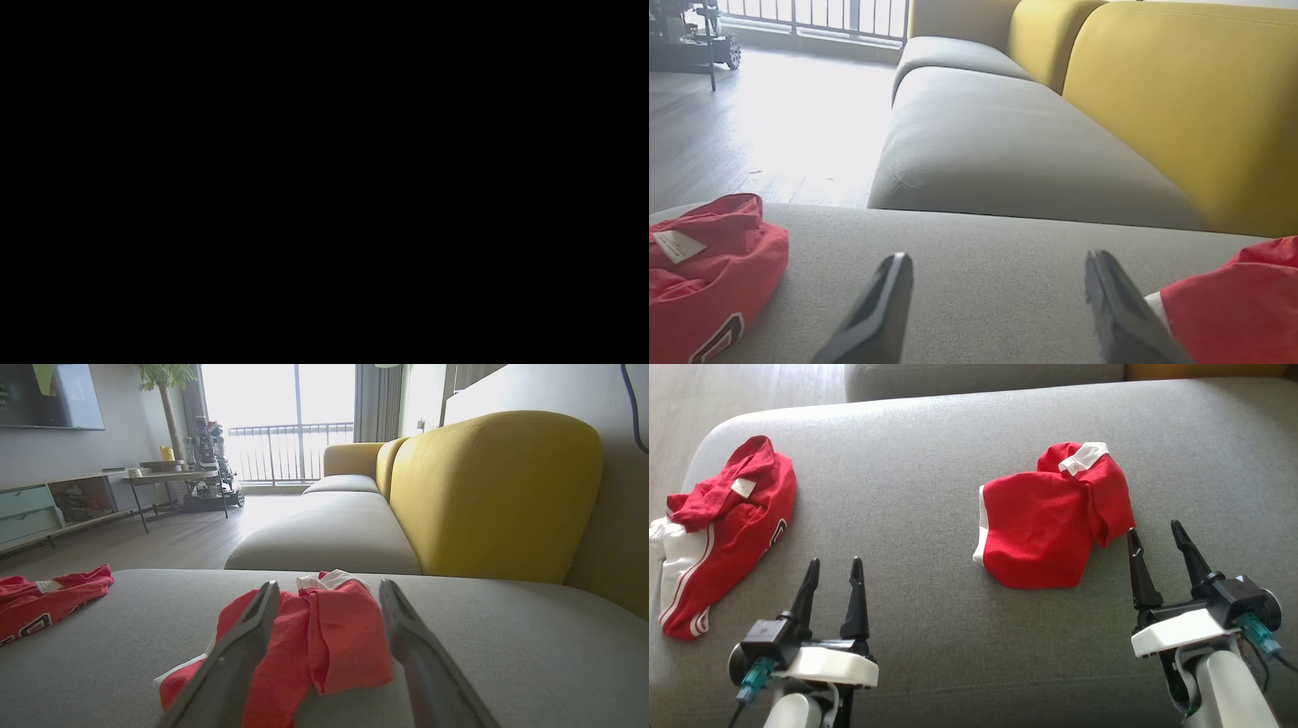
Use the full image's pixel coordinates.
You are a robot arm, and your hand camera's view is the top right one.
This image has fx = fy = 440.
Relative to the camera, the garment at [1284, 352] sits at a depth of 26.3 centimetres.
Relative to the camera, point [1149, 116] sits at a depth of 97.8 centimetres.
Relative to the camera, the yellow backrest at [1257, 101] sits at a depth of 68.3 centimetres.
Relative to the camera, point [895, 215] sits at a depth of 47.0 centimetres.
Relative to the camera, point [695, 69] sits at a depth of 227.9 centimetres.
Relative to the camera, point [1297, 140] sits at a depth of 64.6 centimetres.
